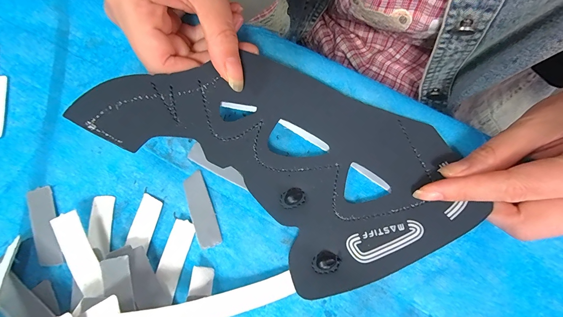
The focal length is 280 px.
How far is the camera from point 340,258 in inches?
6.51

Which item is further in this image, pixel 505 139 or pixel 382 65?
pixel 382 65

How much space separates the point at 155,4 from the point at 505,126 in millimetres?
389

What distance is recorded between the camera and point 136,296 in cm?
14.6

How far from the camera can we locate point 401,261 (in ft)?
0.54

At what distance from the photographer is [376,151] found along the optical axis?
0.19m

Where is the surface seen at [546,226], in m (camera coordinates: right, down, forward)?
(0.137, 0.035, 0.143)

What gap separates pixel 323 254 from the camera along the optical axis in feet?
0.55

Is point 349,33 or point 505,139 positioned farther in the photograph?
point 349,33

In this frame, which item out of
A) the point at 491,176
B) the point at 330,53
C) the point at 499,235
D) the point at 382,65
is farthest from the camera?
the point at 330,53

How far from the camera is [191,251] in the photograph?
16.5cm

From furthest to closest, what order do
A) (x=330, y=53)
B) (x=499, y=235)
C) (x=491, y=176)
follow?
(x=330, y=53), (x=499, y=235), (x=491, y=176)

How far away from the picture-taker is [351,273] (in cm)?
16.2

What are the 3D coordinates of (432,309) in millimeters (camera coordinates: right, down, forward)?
(87, 87, 161)

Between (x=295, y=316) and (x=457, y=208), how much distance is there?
115 millimetres

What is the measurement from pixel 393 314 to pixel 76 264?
176mm

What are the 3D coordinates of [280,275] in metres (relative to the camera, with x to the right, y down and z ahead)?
(-0.001, 0.067, 0.159)

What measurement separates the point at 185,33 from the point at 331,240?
172 mm

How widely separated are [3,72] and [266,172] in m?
0.20

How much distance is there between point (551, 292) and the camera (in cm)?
16.4

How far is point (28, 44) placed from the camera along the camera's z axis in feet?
0.67

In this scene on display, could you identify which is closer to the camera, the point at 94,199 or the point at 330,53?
the point at 94,199

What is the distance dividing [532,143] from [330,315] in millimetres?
150
